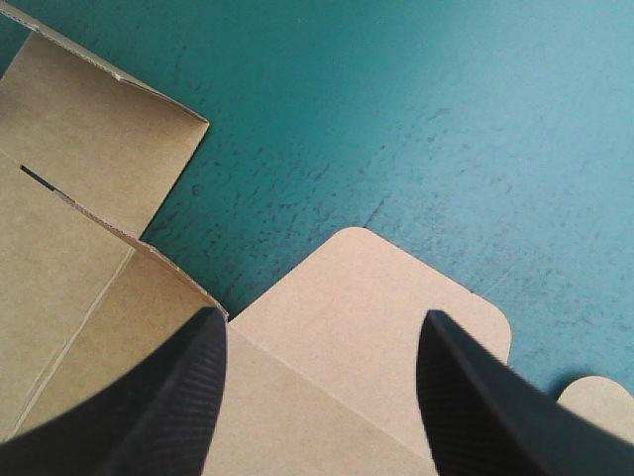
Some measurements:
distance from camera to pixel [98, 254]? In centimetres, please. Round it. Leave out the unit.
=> 36
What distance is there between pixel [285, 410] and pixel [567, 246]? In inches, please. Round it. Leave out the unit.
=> 8
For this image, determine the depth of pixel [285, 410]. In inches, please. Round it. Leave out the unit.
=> 12
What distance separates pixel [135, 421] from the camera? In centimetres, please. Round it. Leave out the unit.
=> 7
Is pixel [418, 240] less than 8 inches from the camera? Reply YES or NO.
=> NO
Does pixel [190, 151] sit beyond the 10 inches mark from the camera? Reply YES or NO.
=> YES
